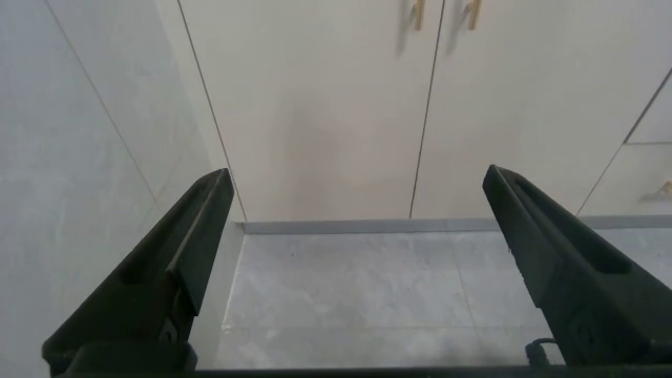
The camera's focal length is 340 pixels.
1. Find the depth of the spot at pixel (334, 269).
87.4 centimeters
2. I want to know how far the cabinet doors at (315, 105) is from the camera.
62.3 centimeters
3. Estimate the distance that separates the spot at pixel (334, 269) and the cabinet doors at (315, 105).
43.8 centimeters
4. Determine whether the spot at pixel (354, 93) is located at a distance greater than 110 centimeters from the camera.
no
